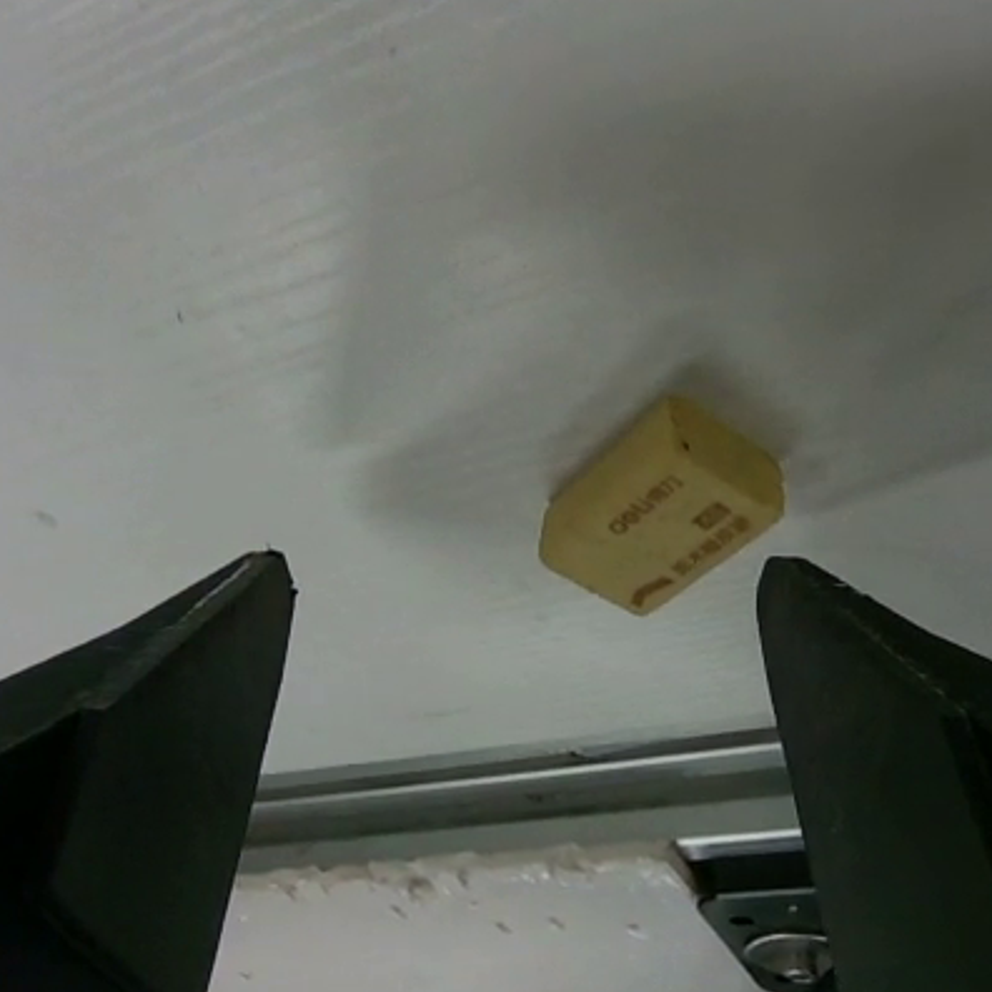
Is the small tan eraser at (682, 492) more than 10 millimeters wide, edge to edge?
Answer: yep
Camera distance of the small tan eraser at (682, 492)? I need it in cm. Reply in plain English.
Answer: Measured from the camera, the small tan eraser at (682, 492) is 13.7 centimeters away.
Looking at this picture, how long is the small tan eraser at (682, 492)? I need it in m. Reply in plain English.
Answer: The actual length of the small tan eraser at (682, 492) is close to 0.034 meters.
